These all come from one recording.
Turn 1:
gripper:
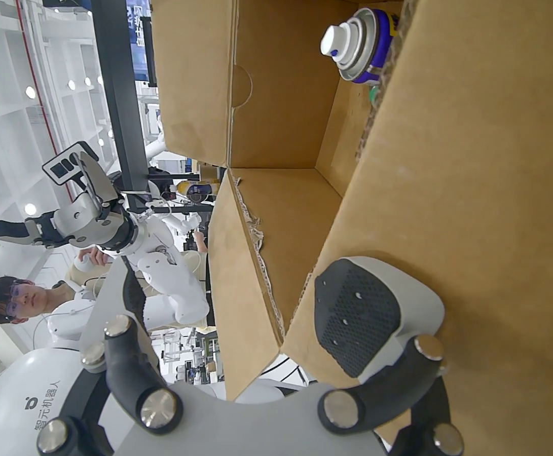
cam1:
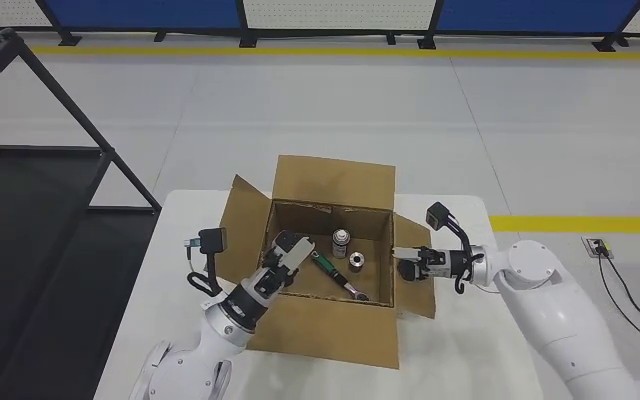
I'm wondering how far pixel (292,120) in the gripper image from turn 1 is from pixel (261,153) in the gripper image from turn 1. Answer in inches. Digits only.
2.7
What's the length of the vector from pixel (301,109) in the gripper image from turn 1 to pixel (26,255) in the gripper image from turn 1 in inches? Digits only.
217.0
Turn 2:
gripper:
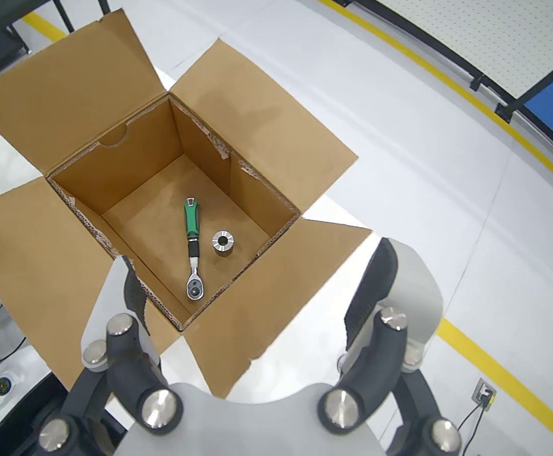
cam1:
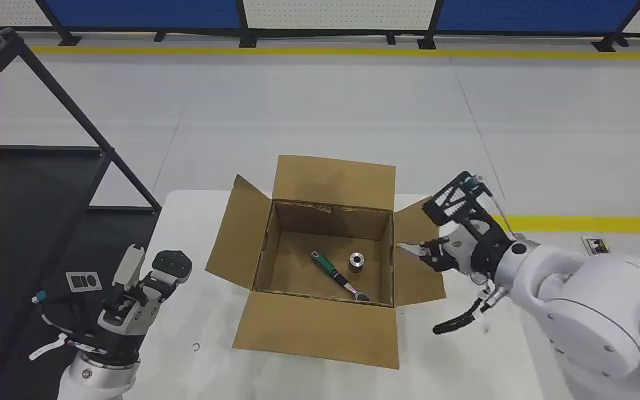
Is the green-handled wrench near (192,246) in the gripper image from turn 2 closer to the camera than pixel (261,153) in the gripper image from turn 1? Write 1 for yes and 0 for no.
0
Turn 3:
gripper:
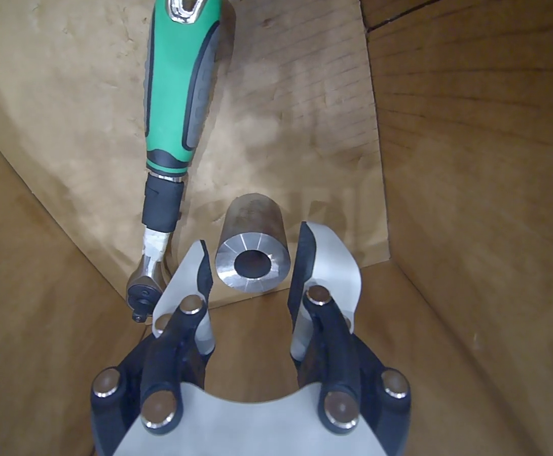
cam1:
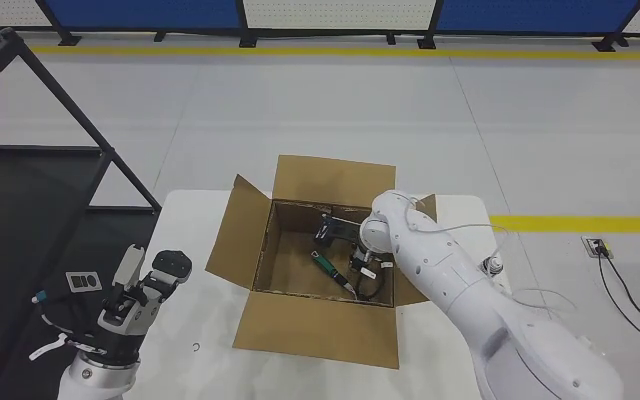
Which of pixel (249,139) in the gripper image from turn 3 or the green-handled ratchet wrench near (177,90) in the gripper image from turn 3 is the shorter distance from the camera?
green-handled ratchet wrench near (177,90) in the gripper image from turn 3
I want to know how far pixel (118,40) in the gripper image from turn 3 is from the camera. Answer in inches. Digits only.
4.5
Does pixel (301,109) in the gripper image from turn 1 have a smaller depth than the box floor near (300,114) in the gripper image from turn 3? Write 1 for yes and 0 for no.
0
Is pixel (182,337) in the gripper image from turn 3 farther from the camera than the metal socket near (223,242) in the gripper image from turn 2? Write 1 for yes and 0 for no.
0
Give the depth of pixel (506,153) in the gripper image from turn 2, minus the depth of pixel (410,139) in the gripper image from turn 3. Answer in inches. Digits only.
64.0
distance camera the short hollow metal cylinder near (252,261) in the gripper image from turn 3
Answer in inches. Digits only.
5.1
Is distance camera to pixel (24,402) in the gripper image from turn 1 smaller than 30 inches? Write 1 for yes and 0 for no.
1
